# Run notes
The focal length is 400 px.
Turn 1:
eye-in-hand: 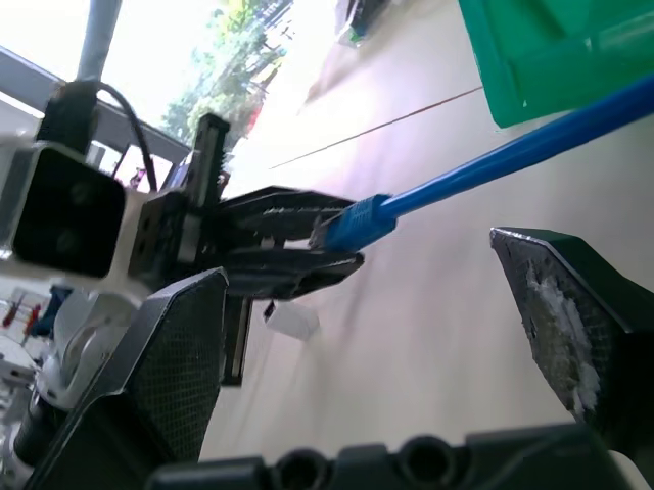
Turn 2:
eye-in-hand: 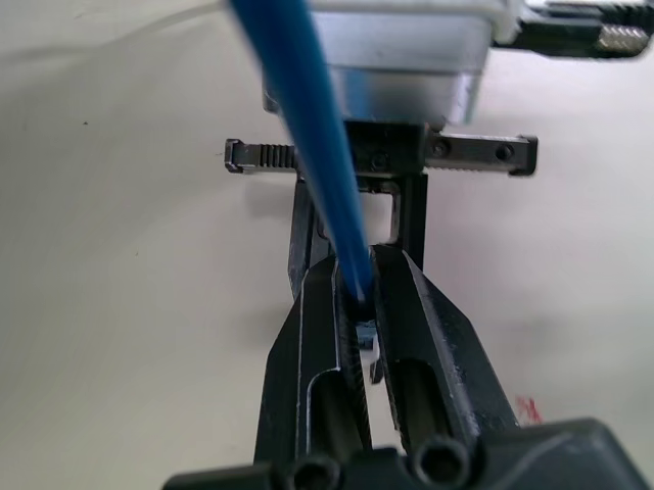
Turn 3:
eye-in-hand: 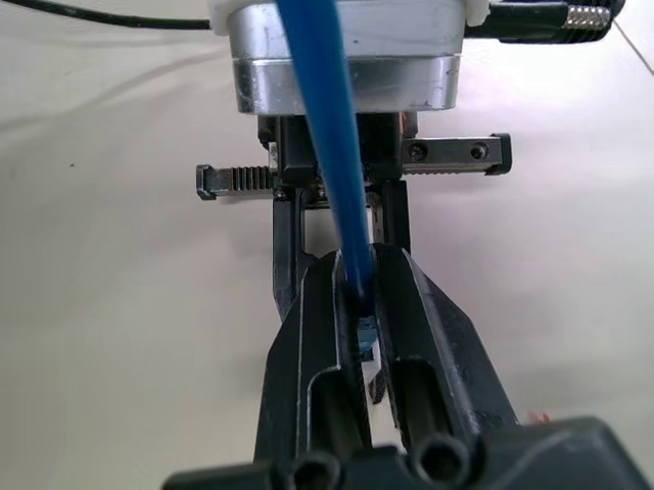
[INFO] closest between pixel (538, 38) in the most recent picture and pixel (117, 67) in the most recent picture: Pixel (538, 38) in the most recent picture
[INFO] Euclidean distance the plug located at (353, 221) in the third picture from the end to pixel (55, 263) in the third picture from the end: 0.104m
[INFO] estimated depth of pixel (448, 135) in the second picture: 0.138m
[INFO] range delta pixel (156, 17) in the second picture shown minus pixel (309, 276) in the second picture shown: 0.132m
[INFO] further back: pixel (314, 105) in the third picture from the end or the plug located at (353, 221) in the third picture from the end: Pixel (314, 105) in the third picture from the end
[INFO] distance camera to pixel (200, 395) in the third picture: 0.165m
